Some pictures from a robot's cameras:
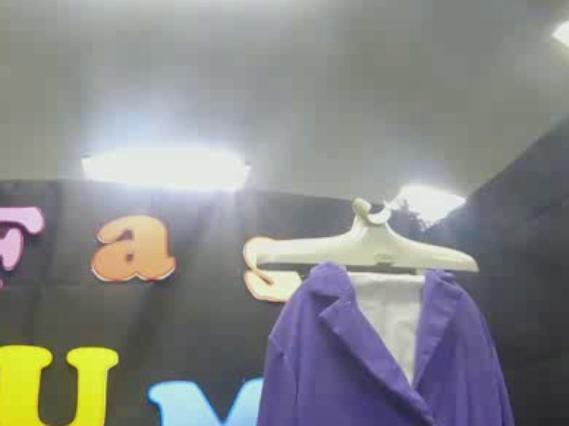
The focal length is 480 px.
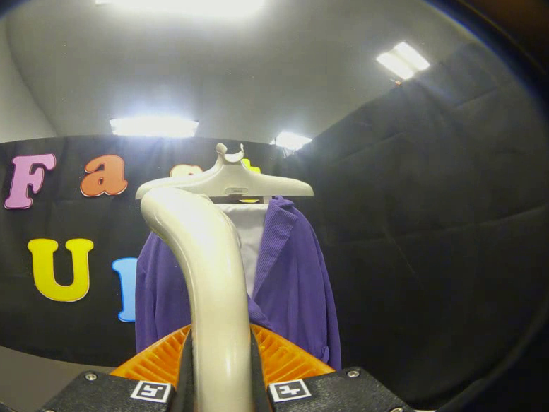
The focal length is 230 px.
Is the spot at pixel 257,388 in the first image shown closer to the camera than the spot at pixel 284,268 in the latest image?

No

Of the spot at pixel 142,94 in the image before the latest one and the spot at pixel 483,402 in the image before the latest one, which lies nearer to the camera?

The spot at pixel 483,402 in the image before the latest one

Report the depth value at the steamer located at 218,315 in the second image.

0.10 m

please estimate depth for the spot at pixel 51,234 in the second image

0.59 m

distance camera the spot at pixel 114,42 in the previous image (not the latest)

2.16 m

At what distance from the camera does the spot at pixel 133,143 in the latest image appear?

0.94 m

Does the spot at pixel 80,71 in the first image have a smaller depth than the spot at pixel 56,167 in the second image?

No

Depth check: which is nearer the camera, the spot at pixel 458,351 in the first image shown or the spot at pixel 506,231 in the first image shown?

The spot at pixel 458,351 in the first image shown

